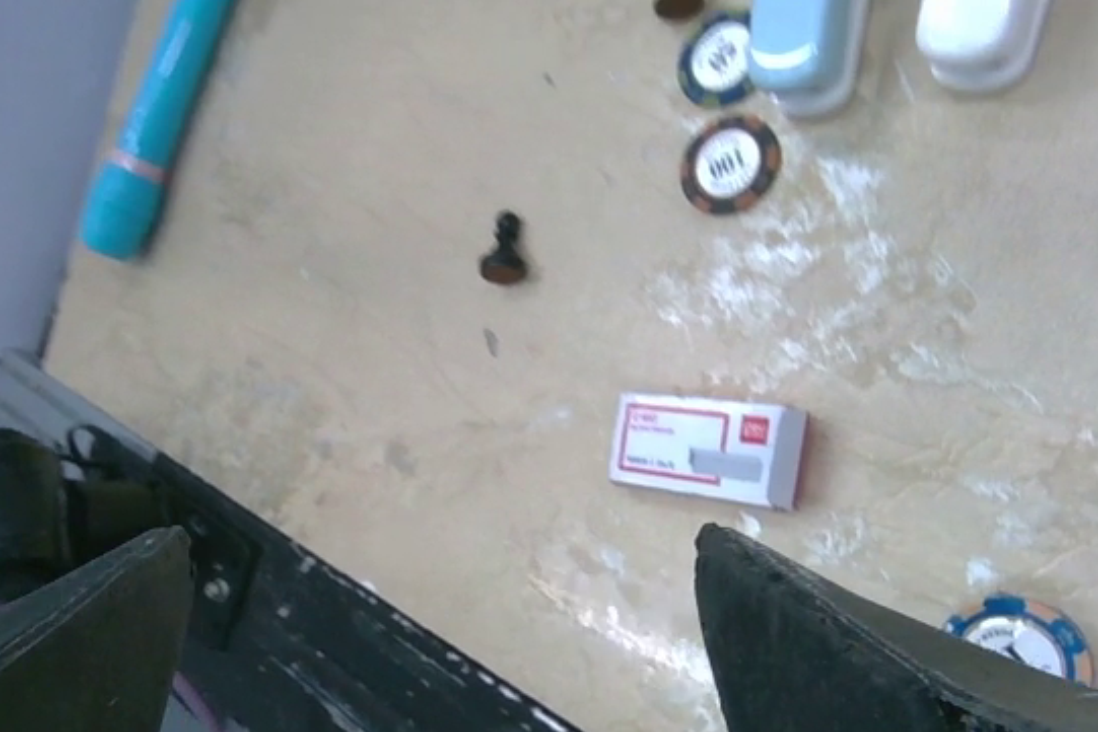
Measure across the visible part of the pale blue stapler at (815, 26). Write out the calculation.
Physical size ~ 4.0 cm
Edge pixels: (752, 19), (863, 32)
Size in the image = sqrt((863 - 752)**2 + (32 - 19)**2) = 112 px
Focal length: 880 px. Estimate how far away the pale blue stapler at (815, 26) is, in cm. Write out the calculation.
Distance = focal length * physical size / size in the image = 880 * 4.0 / 112 = 31.4 cm
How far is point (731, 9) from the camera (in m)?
0.35
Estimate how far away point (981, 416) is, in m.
0.29
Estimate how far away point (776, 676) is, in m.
0.12
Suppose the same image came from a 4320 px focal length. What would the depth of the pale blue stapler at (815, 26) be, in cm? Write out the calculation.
Distance = focal length * physical size / size in the image = 4320 * 4.0 / 112 = 154.3 cm
